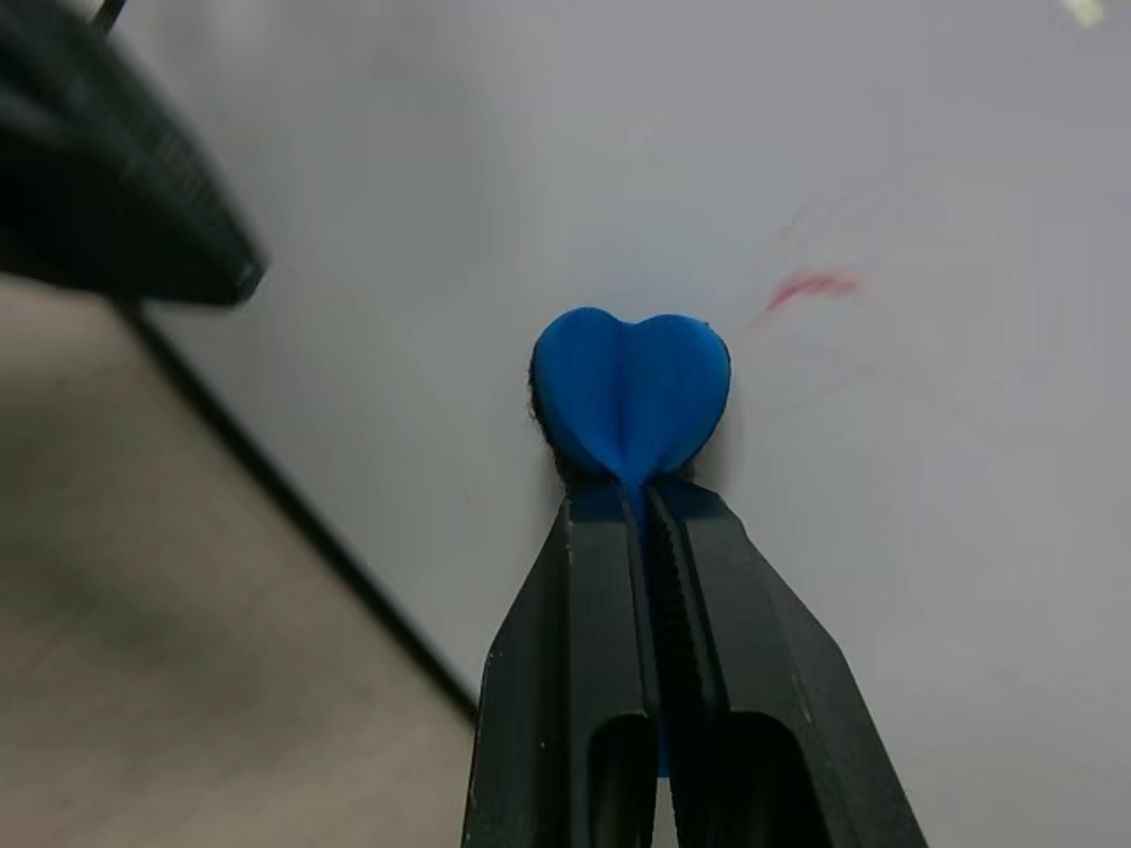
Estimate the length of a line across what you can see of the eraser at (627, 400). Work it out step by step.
Actual size: about 2.9 cm
Edge pixels: (538, 342), (700, 449)
Apparent size = sqrt((700 - 538)^2 + (449 - 342)^2) = 194 px
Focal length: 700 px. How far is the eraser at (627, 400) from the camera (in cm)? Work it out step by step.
Depth = focal length * actual size / apparent size = 700 * 2.9 / 194 = 10.5 cm
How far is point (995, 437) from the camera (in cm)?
9.8
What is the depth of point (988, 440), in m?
0.098
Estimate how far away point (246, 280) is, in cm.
8.5
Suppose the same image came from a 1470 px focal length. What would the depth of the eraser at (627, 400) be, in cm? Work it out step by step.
Depth = focal length * actual size / apparent size = 1470 * 2.9 / 194 = 22.0 cm
